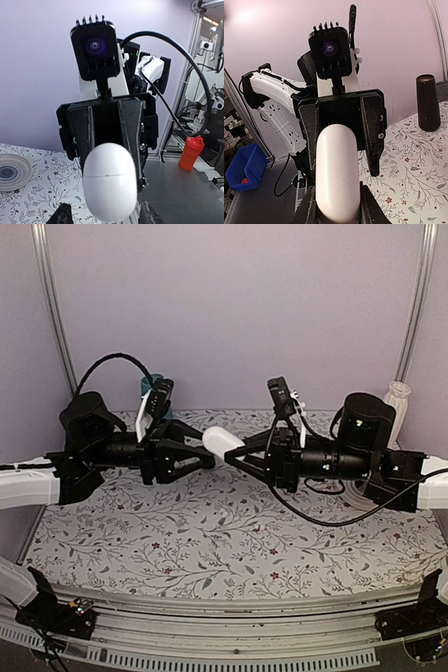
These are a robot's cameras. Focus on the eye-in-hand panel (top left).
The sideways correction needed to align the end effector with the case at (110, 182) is 2 mm right.
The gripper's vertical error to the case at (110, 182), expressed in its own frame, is 35 mm up.
